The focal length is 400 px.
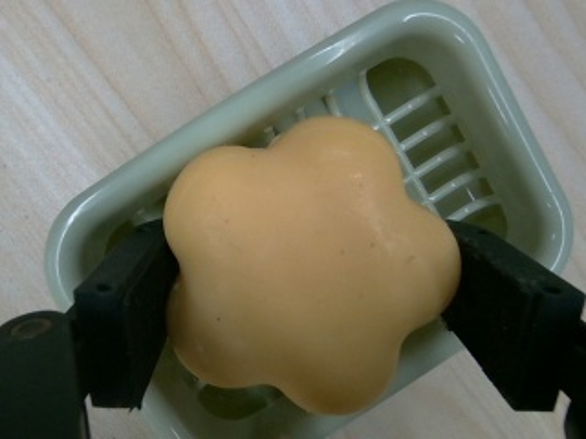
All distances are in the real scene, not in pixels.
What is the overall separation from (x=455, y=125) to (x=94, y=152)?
0.107 m

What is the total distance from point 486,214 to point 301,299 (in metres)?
0.077

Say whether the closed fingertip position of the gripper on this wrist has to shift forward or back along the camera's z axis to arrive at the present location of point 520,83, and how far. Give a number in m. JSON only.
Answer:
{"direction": "forward", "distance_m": 0.025}

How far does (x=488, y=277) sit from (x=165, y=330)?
2.60 inches

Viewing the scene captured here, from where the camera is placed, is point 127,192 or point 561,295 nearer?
point 561,295

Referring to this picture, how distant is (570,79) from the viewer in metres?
0.140

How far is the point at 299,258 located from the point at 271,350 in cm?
1.8

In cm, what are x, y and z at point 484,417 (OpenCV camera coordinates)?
(7.0, 7.3, 14.9)

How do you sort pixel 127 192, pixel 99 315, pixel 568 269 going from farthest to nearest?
pixel 568 269
pixel 127 192
pixel 99 315

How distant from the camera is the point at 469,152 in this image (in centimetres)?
11.7

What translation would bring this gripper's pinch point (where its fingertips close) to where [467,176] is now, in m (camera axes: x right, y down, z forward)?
(0.049, -0.019, 0.007)

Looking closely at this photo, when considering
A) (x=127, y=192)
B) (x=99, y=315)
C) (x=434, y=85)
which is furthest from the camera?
(x=434, y=85)

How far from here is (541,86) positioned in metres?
0.139

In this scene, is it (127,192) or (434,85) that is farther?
(434,85)

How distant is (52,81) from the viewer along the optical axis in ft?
0.375

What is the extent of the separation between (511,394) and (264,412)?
3.26 inches

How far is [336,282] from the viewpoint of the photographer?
7.3 cm

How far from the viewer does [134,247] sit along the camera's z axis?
78 mm

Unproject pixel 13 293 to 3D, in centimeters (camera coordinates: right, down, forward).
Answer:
(-8.7, 2.3, 11.9)

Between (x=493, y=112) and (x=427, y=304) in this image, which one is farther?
(x=493, y=112)

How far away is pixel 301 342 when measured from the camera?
0.239ft

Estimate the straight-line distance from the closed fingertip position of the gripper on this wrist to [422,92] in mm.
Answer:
55

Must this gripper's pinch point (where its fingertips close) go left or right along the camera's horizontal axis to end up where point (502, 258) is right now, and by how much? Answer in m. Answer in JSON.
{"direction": "right", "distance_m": 0.038}

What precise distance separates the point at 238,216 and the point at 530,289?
0.170 feet

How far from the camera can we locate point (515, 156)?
10.6 centimetres

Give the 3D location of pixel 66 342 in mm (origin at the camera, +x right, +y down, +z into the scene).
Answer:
(-34, 19, 58)

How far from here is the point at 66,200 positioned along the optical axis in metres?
0.118
